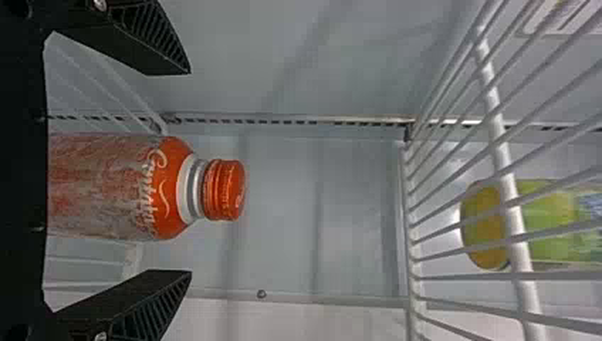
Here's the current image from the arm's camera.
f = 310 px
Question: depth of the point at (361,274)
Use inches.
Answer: About 12.9 inches from the camera.

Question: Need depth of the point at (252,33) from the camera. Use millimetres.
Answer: About 226 millimetres.

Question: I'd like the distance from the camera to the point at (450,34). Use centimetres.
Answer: The depth is 21.8 centimetres.

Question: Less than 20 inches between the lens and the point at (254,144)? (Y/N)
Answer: Y

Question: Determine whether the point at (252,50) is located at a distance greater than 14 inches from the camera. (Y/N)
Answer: N

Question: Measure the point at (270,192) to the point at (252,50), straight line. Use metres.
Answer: The distance is about 0.167 metres.

